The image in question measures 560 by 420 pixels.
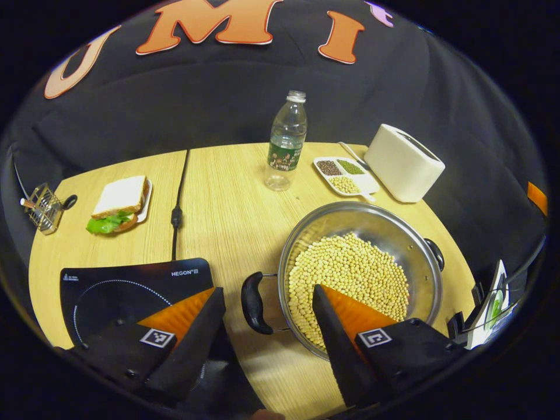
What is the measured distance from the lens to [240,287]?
0.214 metres

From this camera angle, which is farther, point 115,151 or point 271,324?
point 115,151

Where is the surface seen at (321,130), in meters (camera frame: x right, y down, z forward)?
(0.136, -0.285, 0.526)

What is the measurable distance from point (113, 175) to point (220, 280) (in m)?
0.405

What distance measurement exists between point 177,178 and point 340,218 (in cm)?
32.6

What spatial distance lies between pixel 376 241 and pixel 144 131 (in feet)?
1.959

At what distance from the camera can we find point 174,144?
41.5 centimetres

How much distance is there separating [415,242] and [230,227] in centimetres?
30.3

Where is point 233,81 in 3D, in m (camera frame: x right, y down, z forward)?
(-0.097, -0.332, 0.314)

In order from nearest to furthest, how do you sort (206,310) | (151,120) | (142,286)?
(206,310)
(142,286)
(151,120)

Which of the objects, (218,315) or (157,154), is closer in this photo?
(218,315)

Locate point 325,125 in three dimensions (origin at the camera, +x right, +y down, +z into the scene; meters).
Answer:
(0.145, -0.298, 0.507)

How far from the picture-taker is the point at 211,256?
0.238m

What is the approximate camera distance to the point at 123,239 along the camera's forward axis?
215mm

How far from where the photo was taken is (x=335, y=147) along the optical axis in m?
0.586

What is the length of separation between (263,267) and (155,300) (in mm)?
151

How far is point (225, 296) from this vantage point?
201 millimetres

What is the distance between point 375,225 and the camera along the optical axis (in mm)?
270

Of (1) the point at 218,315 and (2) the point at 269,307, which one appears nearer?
(1) the point at 218,315

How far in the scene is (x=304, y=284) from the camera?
21.3cm

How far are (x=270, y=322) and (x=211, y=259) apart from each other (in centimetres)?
12.6

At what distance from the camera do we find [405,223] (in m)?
0.251

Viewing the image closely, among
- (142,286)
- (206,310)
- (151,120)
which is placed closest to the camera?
(206,310)
